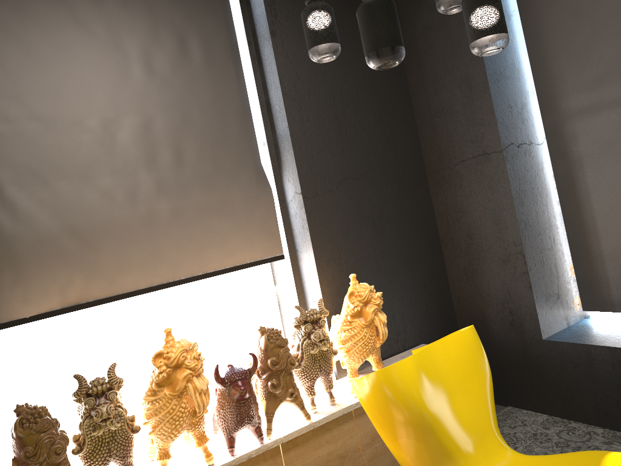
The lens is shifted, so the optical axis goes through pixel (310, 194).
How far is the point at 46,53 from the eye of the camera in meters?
2.86

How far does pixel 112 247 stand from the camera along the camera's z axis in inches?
114

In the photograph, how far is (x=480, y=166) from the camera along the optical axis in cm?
355

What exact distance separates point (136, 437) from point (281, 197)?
1.61m

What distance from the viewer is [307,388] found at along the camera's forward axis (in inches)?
110

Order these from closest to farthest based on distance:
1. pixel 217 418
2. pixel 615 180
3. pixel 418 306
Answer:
pixel 217 418 < pixel 615 180 < pixel 418 306

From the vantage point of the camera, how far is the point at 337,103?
3.60m

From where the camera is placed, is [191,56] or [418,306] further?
[418,306]

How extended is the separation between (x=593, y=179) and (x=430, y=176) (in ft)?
3.46

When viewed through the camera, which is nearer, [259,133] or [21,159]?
[21,159]

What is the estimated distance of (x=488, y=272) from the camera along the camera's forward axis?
3624 millimetres

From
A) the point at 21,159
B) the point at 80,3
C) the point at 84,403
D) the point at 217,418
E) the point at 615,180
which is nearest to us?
the point at 84,403

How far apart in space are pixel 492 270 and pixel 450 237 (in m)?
0.40

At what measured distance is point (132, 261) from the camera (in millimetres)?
2951

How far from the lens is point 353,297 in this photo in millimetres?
2916

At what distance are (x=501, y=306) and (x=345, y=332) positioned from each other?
4.21 ft

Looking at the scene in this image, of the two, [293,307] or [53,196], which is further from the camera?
[293,307]

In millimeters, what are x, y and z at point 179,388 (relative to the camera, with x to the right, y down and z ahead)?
(-558, 830, 2289)

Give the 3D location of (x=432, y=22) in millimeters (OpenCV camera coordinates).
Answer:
(844, -1187, 3704)

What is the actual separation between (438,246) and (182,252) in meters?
1.86

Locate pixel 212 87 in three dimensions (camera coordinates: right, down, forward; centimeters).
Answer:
(-61, -67, 336)

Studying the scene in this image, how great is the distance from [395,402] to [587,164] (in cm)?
212

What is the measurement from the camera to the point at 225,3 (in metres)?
3.51
